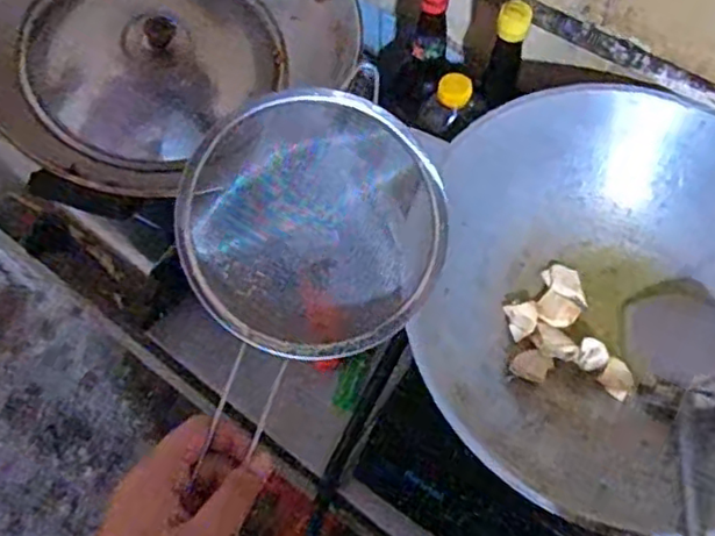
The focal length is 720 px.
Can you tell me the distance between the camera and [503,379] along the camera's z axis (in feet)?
2.132

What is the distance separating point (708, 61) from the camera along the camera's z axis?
661 millimetres

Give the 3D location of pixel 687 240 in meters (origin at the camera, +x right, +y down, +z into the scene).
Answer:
(0.326, -0.030, 0.703)

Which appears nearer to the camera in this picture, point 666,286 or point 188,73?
point 666,286

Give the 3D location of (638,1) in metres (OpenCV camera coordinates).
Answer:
(0.269, -0.255, 0.657)

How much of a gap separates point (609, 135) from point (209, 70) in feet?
1.391

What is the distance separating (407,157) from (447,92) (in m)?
0.223

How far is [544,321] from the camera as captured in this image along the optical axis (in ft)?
2.239

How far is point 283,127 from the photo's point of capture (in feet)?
1.554

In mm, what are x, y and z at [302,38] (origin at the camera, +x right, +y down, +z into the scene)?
(-61, -266, 808)

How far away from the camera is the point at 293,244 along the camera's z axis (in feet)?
1.617

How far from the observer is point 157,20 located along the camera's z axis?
0.739 meters

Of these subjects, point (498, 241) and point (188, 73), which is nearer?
point (498, 241)

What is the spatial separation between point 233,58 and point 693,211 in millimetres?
506

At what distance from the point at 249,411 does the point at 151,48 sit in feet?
1.300

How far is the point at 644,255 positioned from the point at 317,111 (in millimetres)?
401

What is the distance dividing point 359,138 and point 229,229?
0.106 m

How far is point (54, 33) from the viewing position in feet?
2.531

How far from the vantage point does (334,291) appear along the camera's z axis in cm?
50.0

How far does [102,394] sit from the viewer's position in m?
1.465
